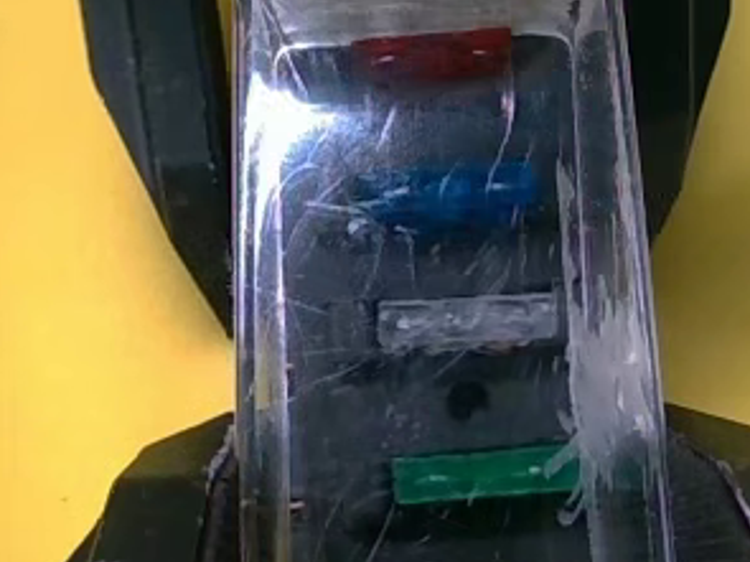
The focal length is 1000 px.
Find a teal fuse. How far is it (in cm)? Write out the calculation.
Location: (532, 469)
Opposite edges: (395, 481), (577, 466)
Size in the image = √((577 − 395)² + (481 − 466)²) = 183 px
Actual size ≈ 1.7 cm
Depth = focal length × actual size ÷ size in the image = 1000 × 1.7 ÷ 183 = 9.3 cm
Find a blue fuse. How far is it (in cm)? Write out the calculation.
Location: (463, 197)
Opposite edges: (357, 204), (537, 193)
Size in the image = √((537 − 357)² + (204 − 193)²) = 180 px
Actual size ≈ 1.8 cm
Depth = focal length × actual size ÷ size in the image = 1000 × 1.8 ÷ 180 = 10.0 cm
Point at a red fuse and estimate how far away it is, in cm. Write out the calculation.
Location: (469, 52)
Opposite edges: (358, 63), (510, 51)
Size in the image = √((510 − 358)² + (63 − 51)²) = 152 px
Actual size ≈ 1.5 cm
Depth = focal length × actual size ÷ size in the image = 1000 × 1.5 ÷ 152 = 9.9 cm
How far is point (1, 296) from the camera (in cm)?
13.8
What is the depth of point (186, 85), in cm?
11.7
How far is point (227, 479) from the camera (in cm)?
8.1
